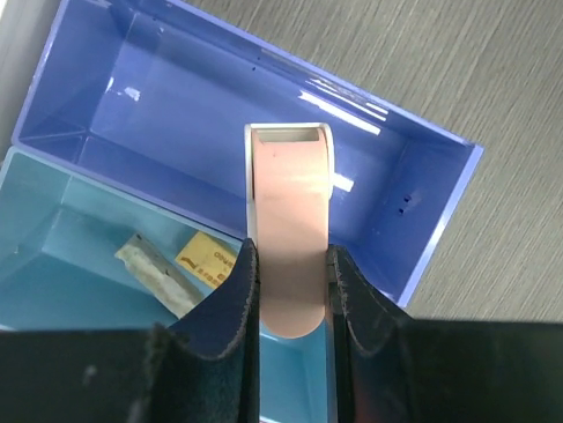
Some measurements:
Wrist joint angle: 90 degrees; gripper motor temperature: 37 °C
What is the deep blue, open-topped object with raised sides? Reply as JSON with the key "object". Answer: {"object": "tray"}
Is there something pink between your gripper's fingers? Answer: Yes, a pink object with whitish edges is between my fingers.
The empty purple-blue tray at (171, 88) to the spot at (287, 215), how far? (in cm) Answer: Roughly 13.8 cm
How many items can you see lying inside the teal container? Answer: I can see two items lying inside the teal container.
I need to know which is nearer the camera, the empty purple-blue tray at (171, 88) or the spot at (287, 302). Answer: The spot at (287, 302)
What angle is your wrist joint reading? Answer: 90 degrees
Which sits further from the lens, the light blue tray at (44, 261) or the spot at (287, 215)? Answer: The light blue tray
